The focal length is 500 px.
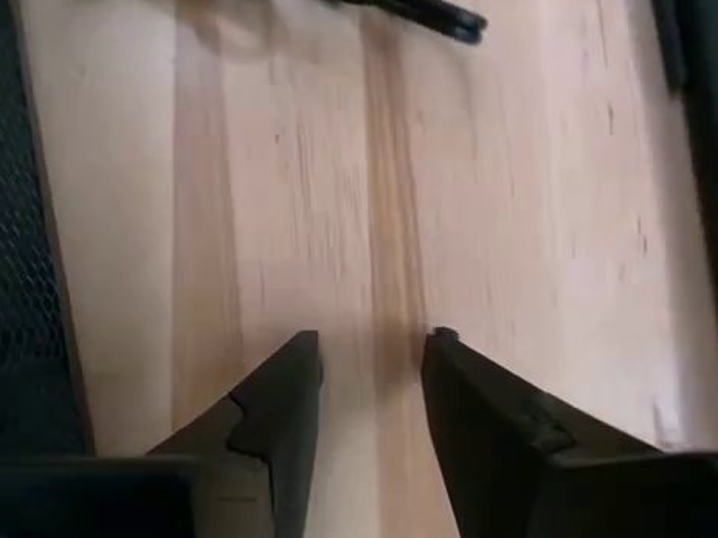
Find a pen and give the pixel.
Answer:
(419, 5)

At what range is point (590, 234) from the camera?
0.120 m

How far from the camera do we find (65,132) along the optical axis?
10.6 cm

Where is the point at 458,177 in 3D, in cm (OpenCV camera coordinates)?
(2.2, -2.1, 11.7)

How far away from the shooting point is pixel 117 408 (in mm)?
104

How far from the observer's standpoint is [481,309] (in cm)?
11.5

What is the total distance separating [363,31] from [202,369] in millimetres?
85

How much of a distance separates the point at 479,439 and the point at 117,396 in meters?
0.075

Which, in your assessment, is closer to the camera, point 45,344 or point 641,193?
point 45,344

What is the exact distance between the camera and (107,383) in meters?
0.104

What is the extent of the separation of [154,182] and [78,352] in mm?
40

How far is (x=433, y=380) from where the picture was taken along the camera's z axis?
9.5 centimetres

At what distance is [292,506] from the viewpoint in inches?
2.86

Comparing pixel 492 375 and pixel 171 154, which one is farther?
pixel 171 154

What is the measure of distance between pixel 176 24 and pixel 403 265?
75 mm

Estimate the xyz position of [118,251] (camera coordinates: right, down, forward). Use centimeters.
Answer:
(-5.2, -0.4, 10.6)

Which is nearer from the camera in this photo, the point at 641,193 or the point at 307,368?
the point at 307,368

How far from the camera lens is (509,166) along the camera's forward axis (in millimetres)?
119
